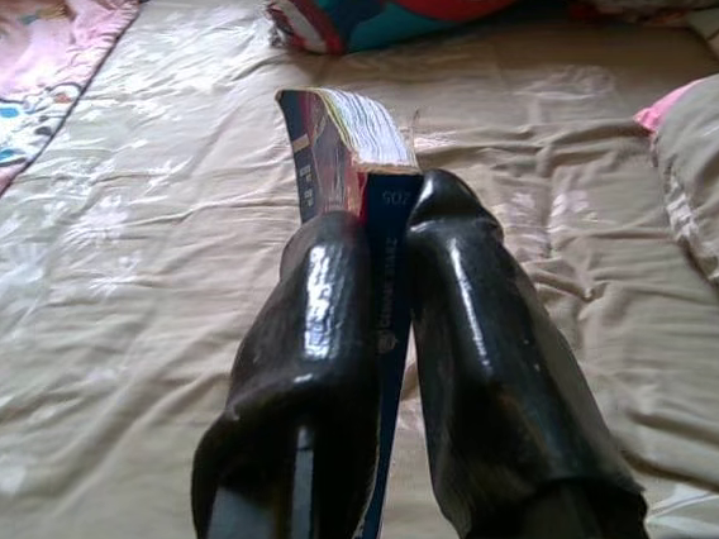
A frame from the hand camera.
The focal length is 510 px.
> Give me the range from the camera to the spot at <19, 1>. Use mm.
Around 1059 mm.
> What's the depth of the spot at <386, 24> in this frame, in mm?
Around 781 mm.
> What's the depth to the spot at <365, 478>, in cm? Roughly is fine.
Around 8 cm.
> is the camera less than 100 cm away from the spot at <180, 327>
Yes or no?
Yes.
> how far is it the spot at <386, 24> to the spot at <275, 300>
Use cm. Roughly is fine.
Around 81 cm.
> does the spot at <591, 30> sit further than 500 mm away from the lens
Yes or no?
Yes.
